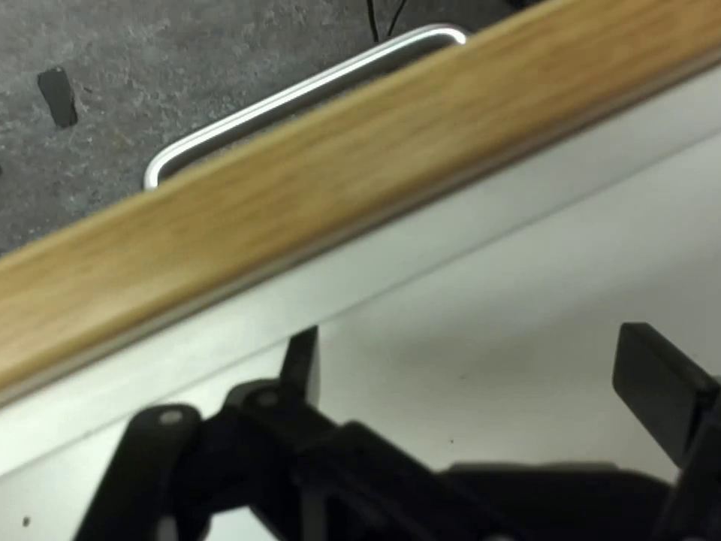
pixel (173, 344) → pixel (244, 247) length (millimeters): 30
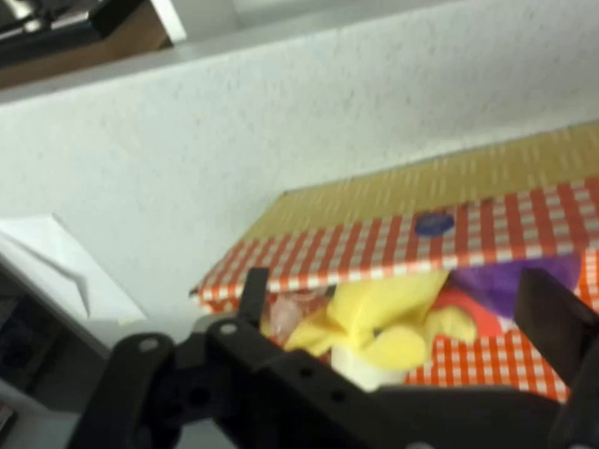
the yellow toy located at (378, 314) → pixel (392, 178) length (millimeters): 82
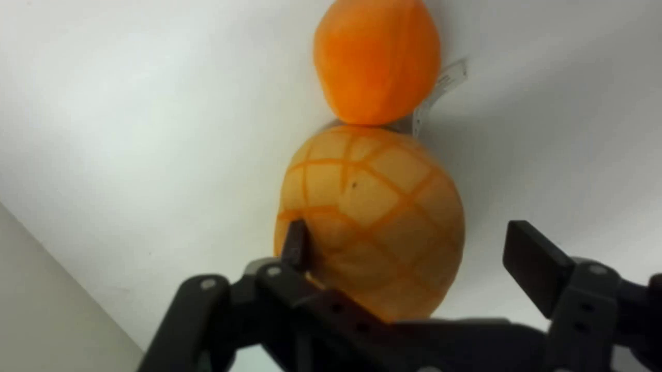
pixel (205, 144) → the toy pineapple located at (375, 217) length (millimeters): 97
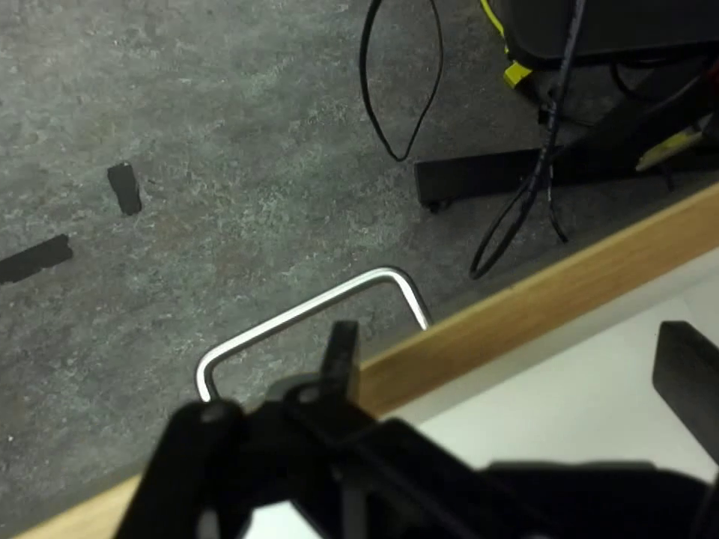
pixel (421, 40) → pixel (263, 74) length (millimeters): 311
